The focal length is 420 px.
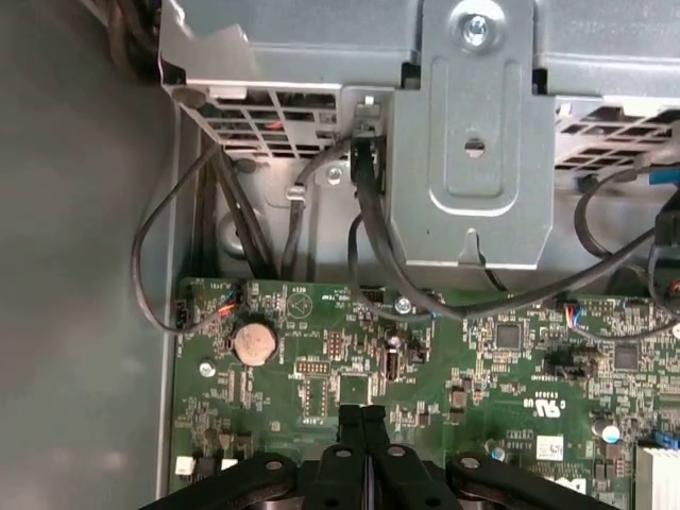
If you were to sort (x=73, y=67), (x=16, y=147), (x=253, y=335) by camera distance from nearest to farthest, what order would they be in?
1. (x=16, y=147)
2. (x=73, y=67)
3. (x=253, y=335)

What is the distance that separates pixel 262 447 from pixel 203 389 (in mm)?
41

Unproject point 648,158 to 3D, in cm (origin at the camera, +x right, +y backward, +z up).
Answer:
(13.5, -18.1, 4.4)

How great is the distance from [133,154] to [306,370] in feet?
0.40

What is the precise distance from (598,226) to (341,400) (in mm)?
161

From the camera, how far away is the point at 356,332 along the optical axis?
0.21 m

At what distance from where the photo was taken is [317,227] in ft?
0.73

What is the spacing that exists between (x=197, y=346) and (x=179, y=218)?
0.209 ft

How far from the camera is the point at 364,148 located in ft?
0.48

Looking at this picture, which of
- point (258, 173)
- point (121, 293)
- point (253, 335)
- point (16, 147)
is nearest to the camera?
point (16, 147)

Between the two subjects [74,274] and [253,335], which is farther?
[253,335]

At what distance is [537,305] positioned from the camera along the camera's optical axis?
0.20 metres

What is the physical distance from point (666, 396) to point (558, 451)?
0.193ft

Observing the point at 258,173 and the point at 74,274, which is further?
the point at 258,173

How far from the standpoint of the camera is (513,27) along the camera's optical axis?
0.13 metres

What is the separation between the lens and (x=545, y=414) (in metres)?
0.20

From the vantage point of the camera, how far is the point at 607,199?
0.22 meters

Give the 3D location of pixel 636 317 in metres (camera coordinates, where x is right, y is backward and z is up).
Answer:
(0.146, -0.204, -0.028)

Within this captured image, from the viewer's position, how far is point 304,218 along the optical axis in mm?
223

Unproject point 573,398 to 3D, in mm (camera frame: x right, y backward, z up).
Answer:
(115, -203, -68)

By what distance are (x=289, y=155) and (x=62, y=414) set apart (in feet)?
0.46

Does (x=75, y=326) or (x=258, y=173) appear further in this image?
(x=258, y=173)

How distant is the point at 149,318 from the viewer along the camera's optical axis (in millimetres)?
172
